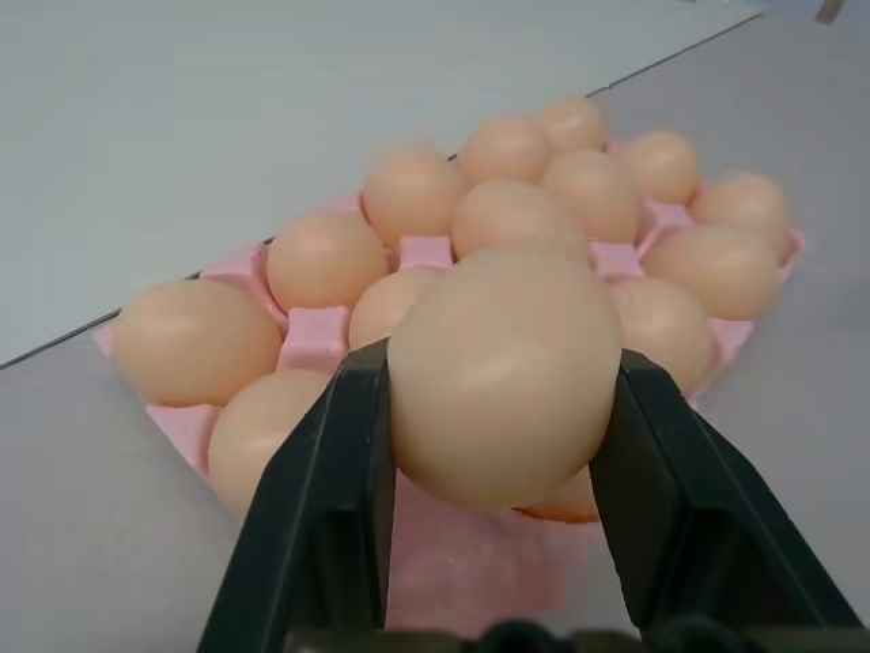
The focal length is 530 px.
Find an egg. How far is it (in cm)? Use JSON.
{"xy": [192, 340], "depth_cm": 13.6}
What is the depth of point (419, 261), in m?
0.171
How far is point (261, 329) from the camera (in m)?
0.147
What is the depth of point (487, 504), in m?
0.083
